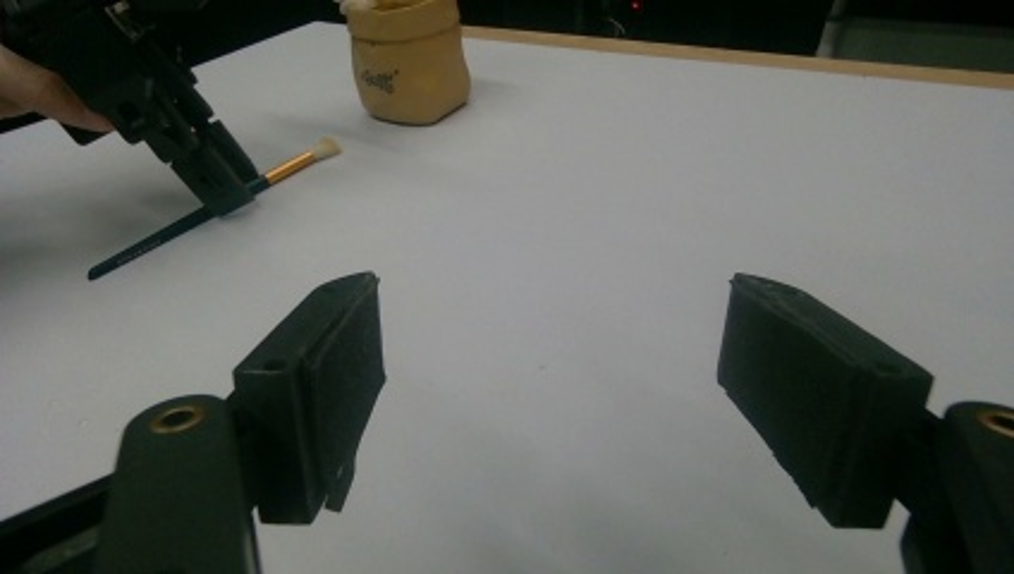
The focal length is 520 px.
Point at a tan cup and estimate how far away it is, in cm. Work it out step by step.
Location: (410, 60)
Edge pixels: (352, 69), (463, 50)
Size in the image = sqrt((463 - 352)^2 + (69 - 50)^2) = 113 px
Actual size ≈ 8.0 cm
Distance from the camera = focal length * actual size / size in the image = 520 * 8.0 / 113 = 36.8 cm
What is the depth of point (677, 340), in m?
0.194
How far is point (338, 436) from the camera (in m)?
0.081
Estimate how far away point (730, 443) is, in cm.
15.9
